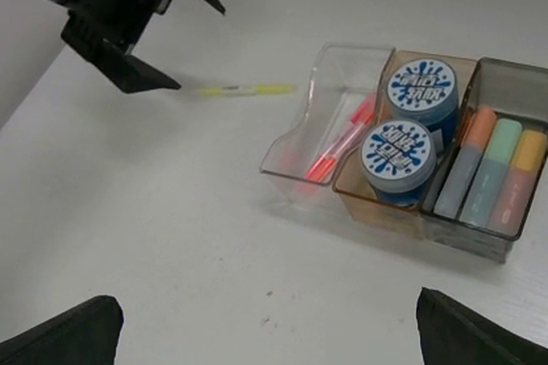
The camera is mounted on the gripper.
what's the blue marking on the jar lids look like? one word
Splatter
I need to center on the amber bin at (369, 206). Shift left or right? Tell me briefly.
I'd say right.
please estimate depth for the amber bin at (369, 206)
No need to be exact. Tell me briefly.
18 in or so.
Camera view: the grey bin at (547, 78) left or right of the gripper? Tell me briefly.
Right, that's it.
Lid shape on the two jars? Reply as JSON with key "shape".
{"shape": "round"}
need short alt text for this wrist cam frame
Markers and jars in plastic bins
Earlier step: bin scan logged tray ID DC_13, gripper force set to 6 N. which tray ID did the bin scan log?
The bin scan logged tray ID DC_13.
